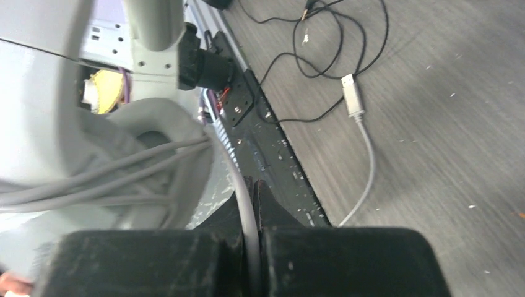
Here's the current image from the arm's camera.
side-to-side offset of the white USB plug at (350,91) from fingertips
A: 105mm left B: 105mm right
B
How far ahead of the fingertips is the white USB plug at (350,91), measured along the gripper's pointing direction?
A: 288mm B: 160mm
B
